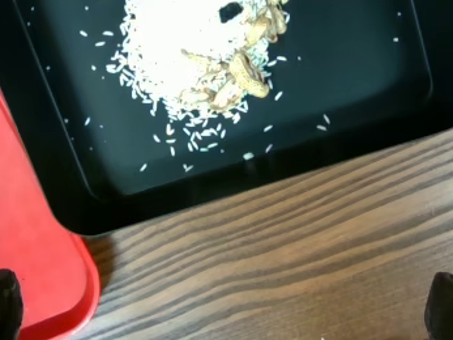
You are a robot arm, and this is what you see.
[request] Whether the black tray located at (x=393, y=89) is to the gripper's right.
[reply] yep
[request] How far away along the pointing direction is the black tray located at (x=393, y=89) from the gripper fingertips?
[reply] 7.7 inches
